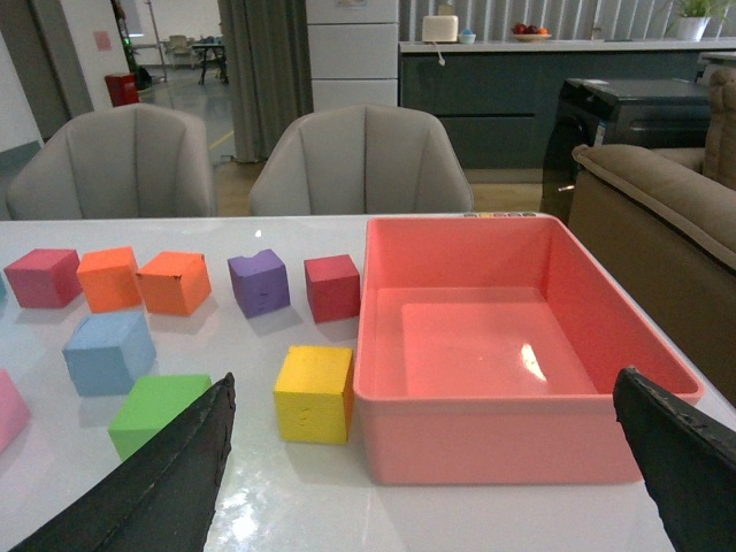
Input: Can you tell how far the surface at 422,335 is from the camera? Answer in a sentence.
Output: It's about 54.6 cm away.
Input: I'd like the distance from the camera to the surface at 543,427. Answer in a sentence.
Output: The surface at 543,427 sits about 32.6 cm away.
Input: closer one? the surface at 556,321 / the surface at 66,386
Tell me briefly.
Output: Closer: the surface at 66,386
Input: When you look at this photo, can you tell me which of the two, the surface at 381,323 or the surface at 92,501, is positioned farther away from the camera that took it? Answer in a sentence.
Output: The surface at 381,323 is the more distant one.
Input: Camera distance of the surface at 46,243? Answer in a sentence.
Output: It's roughly 81.5 cm from the lens.
